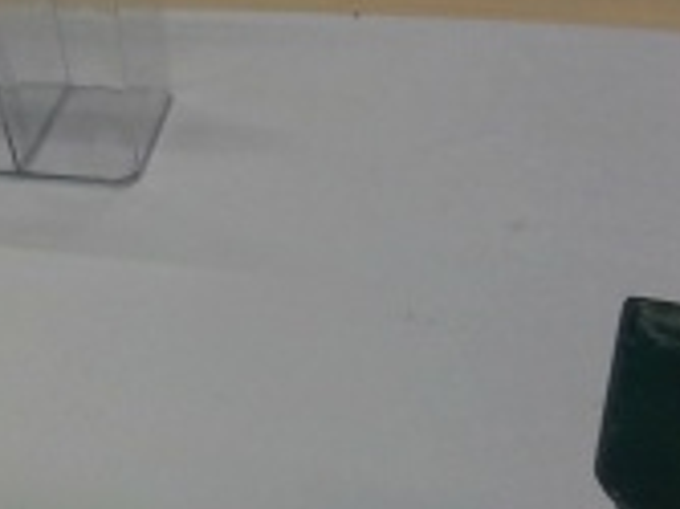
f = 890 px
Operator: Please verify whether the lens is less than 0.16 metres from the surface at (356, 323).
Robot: no
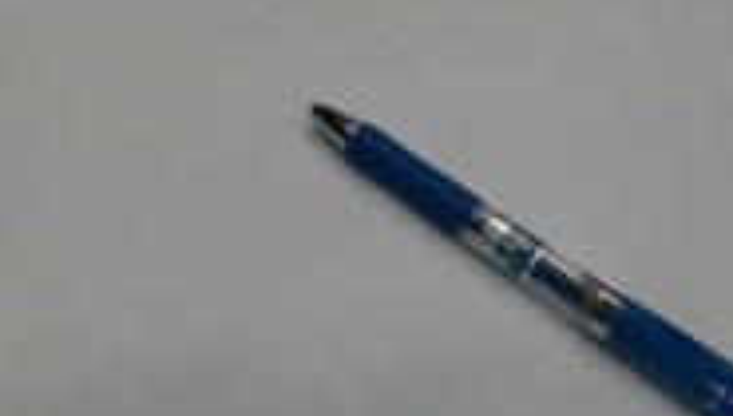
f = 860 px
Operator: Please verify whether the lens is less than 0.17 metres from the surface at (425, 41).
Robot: no
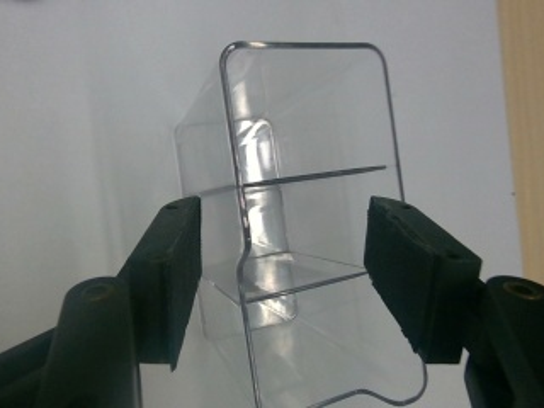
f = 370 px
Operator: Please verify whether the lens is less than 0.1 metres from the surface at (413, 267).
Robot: yes
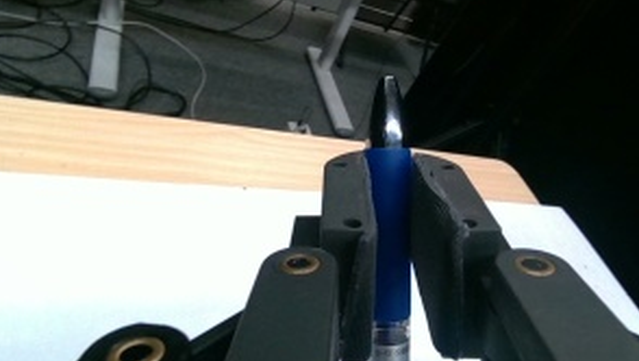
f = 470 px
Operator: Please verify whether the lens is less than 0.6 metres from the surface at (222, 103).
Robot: no
